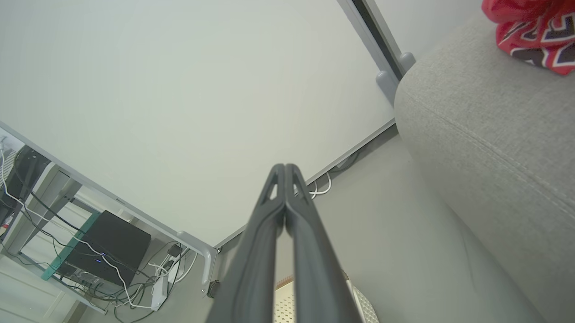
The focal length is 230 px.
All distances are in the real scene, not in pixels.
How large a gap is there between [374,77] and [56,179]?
1374mm

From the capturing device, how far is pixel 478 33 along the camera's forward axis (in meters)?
0.290

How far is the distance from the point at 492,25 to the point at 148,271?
6.539ft

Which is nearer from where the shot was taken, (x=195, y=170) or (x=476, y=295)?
(x=476, y=295)

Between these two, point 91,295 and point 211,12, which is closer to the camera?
point 211,12

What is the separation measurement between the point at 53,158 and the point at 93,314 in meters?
1.757

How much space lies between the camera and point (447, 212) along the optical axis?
52.4 centimetres

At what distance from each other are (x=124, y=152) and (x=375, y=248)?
2.718 feet

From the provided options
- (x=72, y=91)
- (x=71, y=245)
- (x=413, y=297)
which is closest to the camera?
(x=413, y=297)

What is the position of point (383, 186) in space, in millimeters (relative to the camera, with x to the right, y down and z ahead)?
(299, 79, 697)

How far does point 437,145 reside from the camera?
289 mm

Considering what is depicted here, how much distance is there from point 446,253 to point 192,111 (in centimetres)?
75.1

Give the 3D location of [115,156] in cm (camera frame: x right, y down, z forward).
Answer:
(-58.0, -1.7, 72.9)

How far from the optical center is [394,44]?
618 millimetres

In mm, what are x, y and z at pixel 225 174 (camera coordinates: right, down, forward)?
(-228, 48, 801)

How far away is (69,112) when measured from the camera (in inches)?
25.19

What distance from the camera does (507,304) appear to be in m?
0.358

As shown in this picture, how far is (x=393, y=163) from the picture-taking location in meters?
0.727

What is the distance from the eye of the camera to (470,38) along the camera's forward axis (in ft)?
0.967

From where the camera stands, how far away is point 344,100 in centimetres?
69.3

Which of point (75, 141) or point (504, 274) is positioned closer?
point (504, 274)

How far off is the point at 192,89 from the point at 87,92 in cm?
30.2

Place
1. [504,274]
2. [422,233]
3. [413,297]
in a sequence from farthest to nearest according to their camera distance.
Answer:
1. [422,233]
2. [413,297]
3. [504,274]
